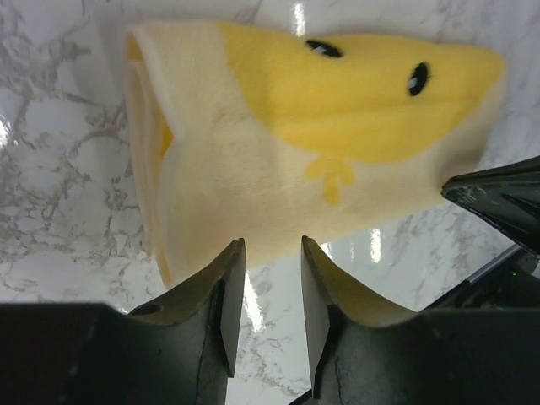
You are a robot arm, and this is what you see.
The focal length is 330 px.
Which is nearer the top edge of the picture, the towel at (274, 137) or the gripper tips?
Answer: the towel at (274, 137)
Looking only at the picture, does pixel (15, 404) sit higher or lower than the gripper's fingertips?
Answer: lower
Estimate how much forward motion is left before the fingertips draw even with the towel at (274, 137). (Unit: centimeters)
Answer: 5.2 centimeters
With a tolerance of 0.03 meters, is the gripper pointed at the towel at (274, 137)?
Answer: yes
